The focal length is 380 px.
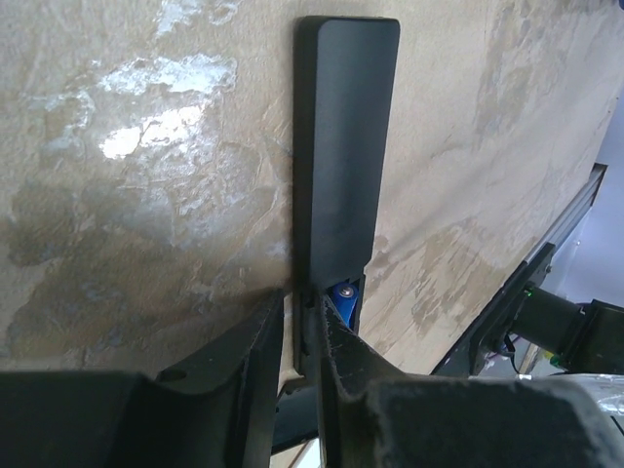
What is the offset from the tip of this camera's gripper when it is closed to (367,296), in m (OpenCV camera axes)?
(0.035, 0.008, 0.058)

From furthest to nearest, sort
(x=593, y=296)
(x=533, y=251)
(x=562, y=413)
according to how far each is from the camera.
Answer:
1. (x=593, y=296)
2. (x=533, y=251)
3. (x=562, y=413)

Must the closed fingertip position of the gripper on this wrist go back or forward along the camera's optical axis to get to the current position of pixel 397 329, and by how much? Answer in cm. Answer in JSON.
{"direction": "forward", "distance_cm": 10.6}

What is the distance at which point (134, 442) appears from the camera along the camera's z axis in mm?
33

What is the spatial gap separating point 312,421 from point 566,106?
33.7 cm

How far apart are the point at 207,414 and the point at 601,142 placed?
0.636 metres

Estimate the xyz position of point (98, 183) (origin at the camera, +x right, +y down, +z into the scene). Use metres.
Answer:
(-0.052, -0.013, 0.089)

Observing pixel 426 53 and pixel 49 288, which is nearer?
pixel 49 288

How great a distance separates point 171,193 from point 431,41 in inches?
4.94

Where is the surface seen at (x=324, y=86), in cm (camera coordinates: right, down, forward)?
(0.2, -4.4, 11.2)

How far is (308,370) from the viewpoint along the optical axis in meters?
0.174

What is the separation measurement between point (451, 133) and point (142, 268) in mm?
167

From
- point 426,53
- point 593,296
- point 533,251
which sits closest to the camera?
point 426,53

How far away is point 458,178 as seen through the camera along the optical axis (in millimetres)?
231

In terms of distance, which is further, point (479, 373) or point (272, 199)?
point (479, 373)

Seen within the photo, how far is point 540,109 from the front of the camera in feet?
0.942

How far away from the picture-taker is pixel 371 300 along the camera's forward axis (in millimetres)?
212

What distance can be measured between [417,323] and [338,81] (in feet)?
0.681

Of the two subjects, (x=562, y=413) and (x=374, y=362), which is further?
(x=374, y=362)

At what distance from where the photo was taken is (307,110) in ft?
0.381

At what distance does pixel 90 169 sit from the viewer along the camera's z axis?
0.284ft

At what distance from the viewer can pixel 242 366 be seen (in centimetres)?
7.8

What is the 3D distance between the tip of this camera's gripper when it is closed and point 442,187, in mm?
118

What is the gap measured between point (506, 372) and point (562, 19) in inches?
19.03

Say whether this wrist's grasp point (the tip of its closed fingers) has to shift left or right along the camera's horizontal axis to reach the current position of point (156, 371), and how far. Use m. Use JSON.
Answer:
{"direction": "left", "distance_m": 0.045}

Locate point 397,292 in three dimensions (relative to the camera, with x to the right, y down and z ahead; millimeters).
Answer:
(48, 34, 231)

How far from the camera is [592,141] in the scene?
473 millimetres
